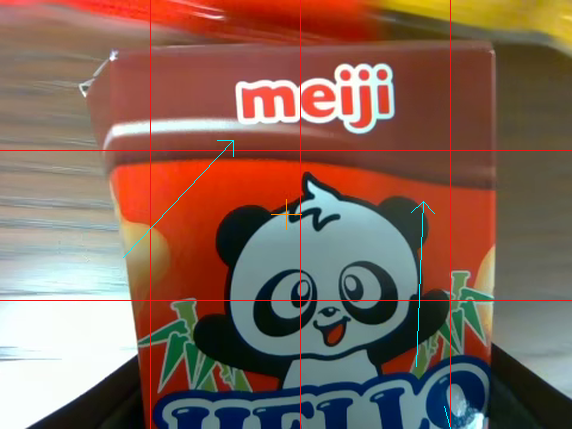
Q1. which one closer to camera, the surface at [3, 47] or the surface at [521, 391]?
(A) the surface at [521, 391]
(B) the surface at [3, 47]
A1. (A)

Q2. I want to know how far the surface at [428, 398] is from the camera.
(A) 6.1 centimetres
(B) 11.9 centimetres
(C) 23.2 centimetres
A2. (A)

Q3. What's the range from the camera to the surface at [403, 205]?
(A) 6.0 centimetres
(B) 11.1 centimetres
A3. (A)

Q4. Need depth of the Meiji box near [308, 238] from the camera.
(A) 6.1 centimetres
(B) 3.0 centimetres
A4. (A)

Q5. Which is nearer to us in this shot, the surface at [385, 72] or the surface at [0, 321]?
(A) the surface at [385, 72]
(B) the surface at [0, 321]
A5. (A)

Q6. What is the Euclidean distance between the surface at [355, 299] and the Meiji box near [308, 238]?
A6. 1.2 centimetres

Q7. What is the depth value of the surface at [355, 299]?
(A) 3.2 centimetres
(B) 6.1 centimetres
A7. (B)

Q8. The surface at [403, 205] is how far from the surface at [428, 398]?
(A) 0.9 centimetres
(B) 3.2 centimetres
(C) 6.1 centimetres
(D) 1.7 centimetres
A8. (B)

